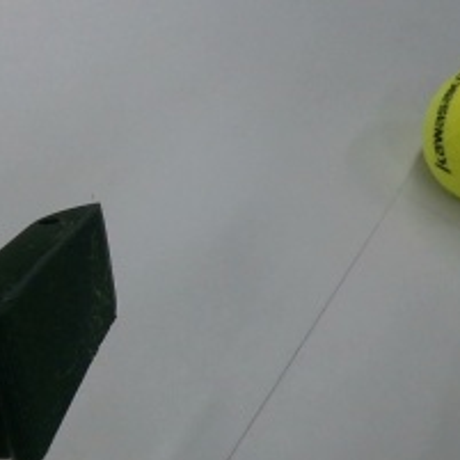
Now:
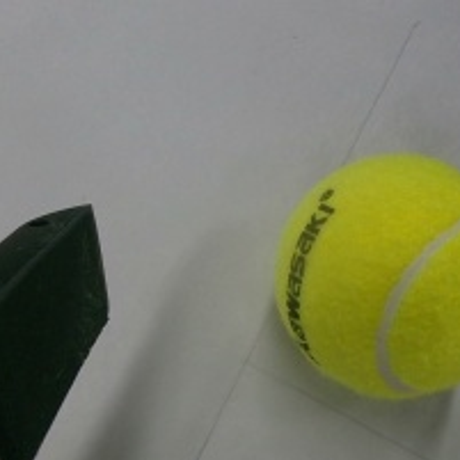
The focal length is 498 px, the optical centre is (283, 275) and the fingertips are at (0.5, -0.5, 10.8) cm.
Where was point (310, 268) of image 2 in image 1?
[450, 108]
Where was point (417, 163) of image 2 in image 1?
out of view
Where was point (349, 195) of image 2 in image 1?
out of view
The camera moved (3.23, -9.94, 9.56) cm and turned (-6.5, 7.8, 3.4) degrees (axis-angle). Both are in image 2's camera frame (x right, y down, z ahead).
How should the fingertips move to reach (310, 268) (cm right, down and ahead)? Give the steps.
Match in image 1: (450, 108)
Lens distortion: small
Corrected for the turn = (450, 108) rotated by (6.5, -7.8, -3.4) degrees = (371, 42)
Parallax in y = 42 − 268 = -226 px
Pixels from centre = 42 − 275 = -233 px
Depth = (focal length × move down − pixels from centre × move ahead) ÷ parallax = (498 × (-9.94) − (-233) × 9.56) ÷ (-226) = (-4950.12 − (-2227.48)) ÷ (-226) = -2722.64 ÷ (-226) = 12.0 cm
Right of the camera = (x − centre x) × depth ÷ focal length = (310 − 283) × 12.0 ÷ 498 = 0.7 cm
Down from the camera = (y − centre y) × depth ÷ focal length = (268 − 275) × 12.0 ÷ 498 = -0.2 cm
Offset = (right, down, depth) − fingertips = (0.7, -0.2, 12.0) − (0.5, -0.5, 10.8) = (0.2, 0.3, 1.2) cm
Would closing now pinch that exact spot? maybe
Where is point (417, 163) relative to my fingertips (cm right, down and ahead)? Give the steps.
Match in image 1: out of view, so can't triangulate
Depth by eye ≈ 12.6 cm
Right of the camera = (x − centre x) × depth ÷ focal length = (417 − 283) × 12.6 ÷ 498 = 3.4 cm
Down from the camera = (y − centre y) × depth ÷ focal length = (163 − 275) × 12.6 ÷ 498 = -2.8 cm
Offset = (right, down, depth) − fingertips = (3.4, -2.8, 12.6) − (0.5, -0.5, 10.8) = (2.9, -2.3, 1.8) cm
Would closing now pinch that exact spot? no
